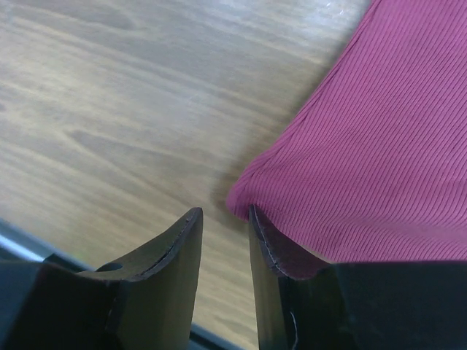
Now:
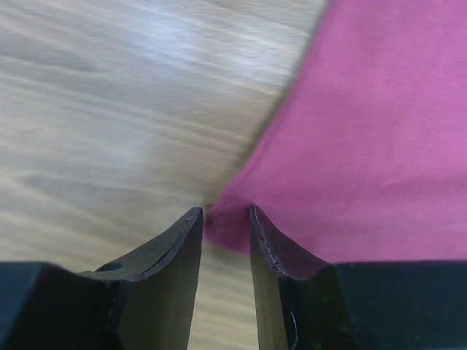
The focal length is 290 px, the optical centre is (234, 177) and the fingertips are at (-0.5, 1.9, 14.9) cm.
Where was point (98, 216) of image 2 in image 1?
[133, 176]
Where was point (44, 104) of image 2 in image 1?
[86, 62]
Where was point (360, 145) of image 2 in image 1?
[417, 131]
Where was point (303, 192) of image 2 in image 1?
[339, 177]
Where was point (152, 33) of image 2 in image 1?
out of view
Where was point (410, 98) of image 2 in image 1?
out of view
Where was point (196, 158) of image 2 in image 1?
[228, 128]
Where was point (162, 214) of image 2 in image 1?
[192, 182]
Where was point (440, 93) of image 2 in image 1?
out of view
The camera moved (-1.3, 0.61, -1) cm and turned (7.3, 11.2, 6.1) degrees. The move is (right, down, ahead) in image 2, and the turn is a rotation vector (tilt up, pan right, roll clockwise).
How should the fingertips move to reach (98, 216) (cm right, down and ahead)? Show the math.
In image 1: (133, 176)
Lens distortion: small
Without the rotation = (133, 176) rotated by (-7.3, -11.2, -6.1) degrees = (65, 230)
Parallax in x = 65 - 98 = -33 px
Pixels from centre = 65 - 234 = -169 px
Depth = (focal length * move right - pixels from centre * move ahead) / parallax = (290 * (-1.3) - (-169) * (-1)) / (-33) = (-377 - 169) / (-33) = -546 / (-33) = 16.5 cm
Right of the camera ~ -7.9 cm
Down from the camera ~ 2.3 cm
From the fingertips = (right, down, depth) - fingertips = (-7.9, 2.3, 16.5) - (-0.5, 1.9, 14.9) = (-7.4, 0.4, 1.6) cm
Between the fingers? no
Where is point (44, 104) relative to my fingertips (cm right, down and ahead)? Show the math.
In image 1: (86, 62)
Lens distortion: small
Without the rotation = (86, 62) rotated by (-7.3, -11.2, -6.1) degrees = (3, 111)
Parallax in x = 3 - 44 = -41 px
Pixels from centre = 3 - 234 = -231 px
Depth = (focal length * move right - pixels from centre * move ahead) / parallax = (290 * (-1.3) - (-231) * (-1)) / (-41) = (-377 - 231) / (-41) = -608 / (-41) = 14.8 cm
Right of the camera ~ -9.9 cm
Down from the camera ~ -3.8 cm
From the fingertips = (right, down, depth) - fingertips = (-9.9, -3.8, 14.8) - (-0.5, 1.9, 14.9) = (-9.4, -5.7, -0.1) cm
Between the fingers? no
